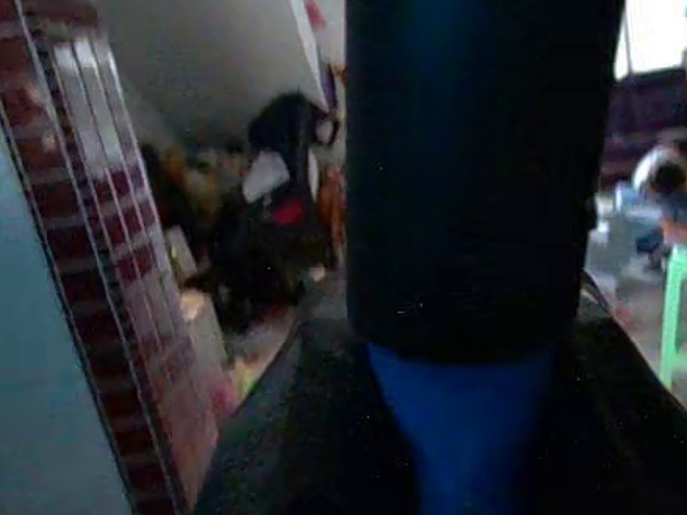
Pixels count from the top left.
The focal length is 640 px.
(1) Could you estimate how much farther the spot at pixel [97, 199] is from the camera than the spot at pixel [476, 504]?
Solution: 599 millimetres
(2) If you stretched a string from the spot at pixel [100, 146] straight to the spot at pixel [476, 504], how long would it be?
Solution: 696 millimetres
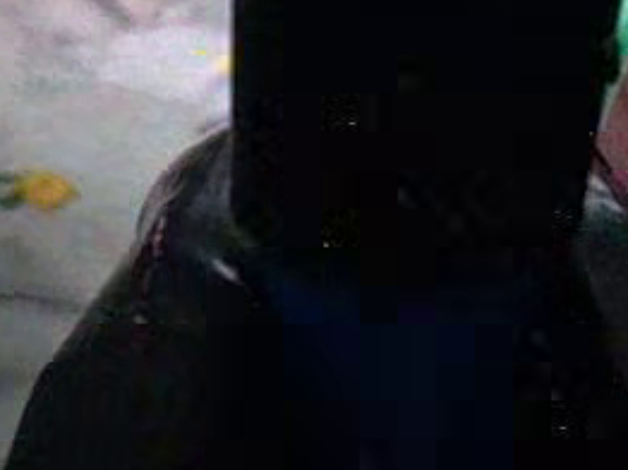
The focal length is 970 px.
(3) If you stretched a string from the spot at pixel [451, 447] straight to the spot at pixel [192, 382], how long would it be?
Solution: 20 millimetres
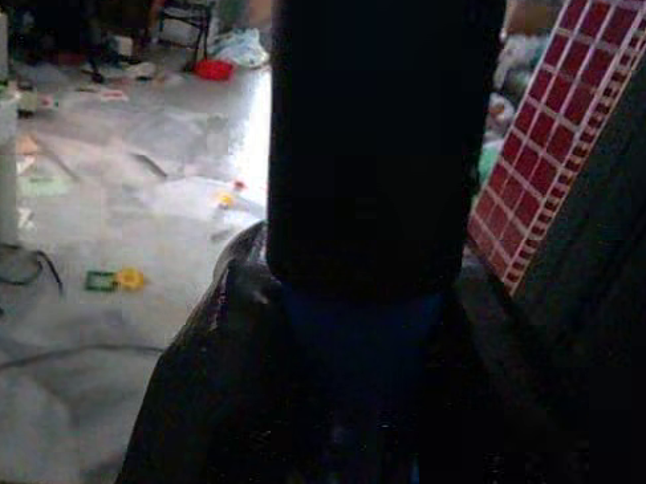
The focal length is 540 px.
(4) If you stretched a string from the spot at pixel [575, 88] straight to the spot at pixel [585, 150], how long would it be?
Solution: 90 millimetres
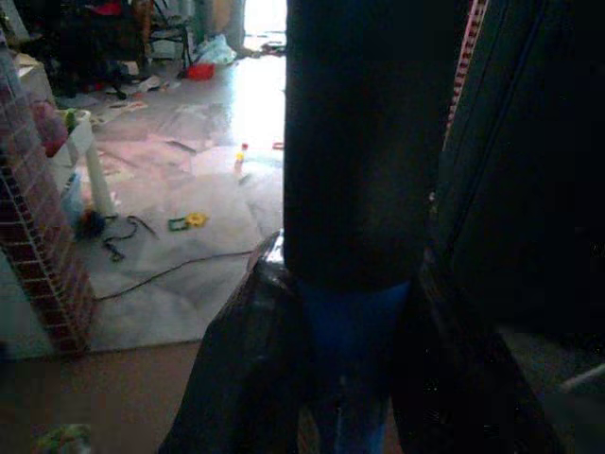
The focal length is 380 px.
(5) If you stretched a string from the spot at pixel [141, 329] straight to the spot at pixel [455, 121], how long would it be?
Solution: 925 millimetres
